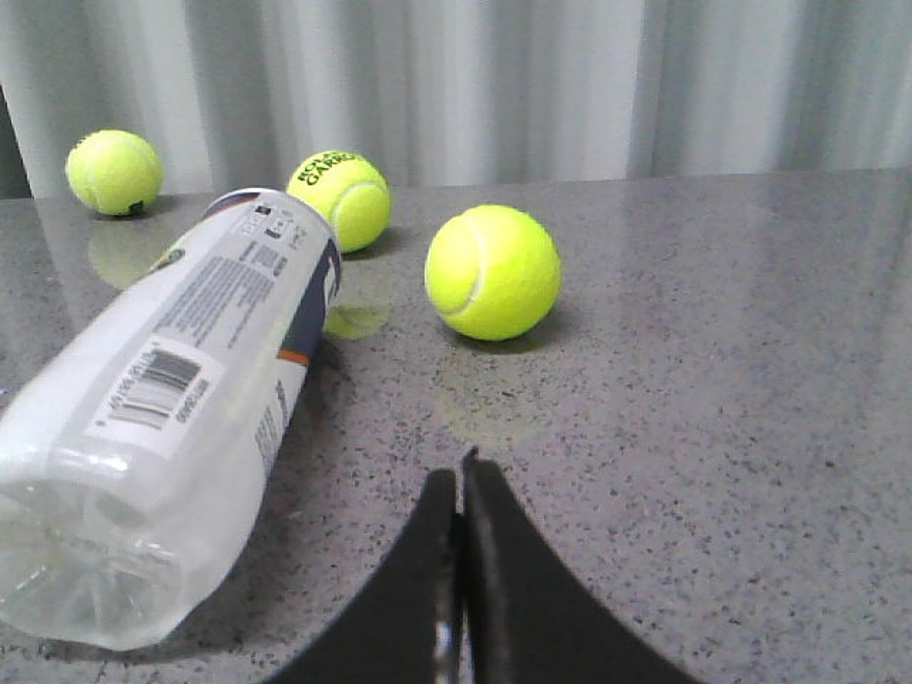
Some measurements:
> After a 200 mm push forward along its pointing axis, is the end effector still shy of the tall white plastic tennis can at (185, 386)? (Y/N)
N.
> For this frame, decide whether the end effector is aligned with the tall white plastic tennis can at (185, 386) to within 40 mm. (Y/N)
N.
